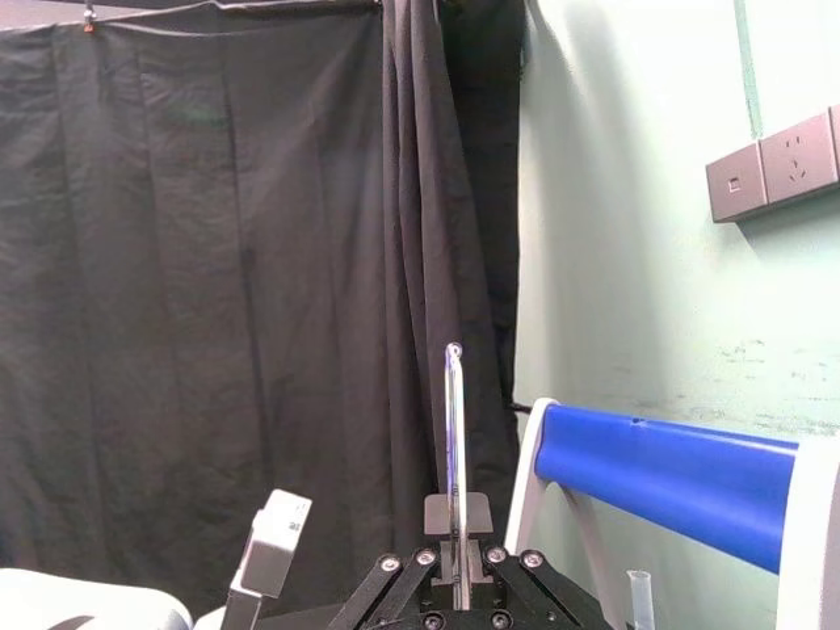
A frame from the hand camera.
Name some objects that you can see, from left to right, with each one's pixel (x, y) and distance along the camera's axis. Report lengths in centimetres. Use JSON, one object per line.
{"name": "black curtain", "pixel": [242, 252], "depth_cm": 118.0}
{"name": "black curtain", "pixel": [483, 40], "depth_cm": 121.2}
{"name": "clear plastic tube", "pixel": [642, 603], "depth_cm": 43.1}
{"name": "blue and white chair", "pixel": [773, 505], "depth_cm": 27.5}
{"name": "wall power socket", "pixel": [798, 160], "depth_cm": 60.3}

